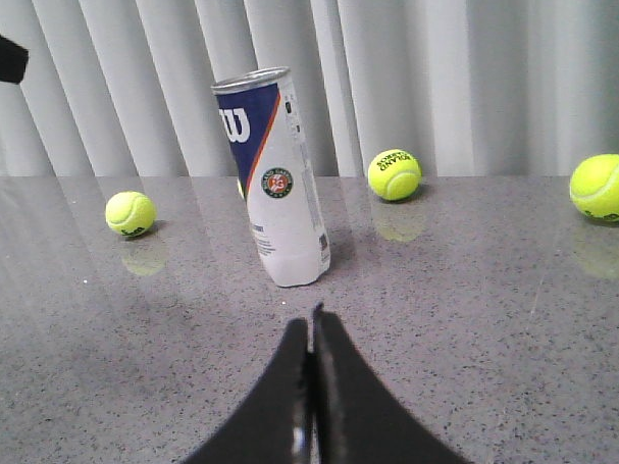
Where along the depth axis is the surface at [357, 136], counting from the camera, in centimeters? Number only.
76.0
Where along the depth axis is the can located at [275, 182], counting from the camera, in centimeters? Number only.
45.0
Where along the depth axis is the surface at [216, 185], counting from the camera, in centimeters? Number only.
89.4
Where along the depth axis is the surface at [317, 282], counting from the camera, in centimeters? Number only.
50.7
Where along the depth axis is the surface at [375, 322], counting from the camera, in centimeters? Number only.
42.8
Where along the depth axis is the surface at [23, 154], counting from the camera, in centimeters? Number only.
120.4
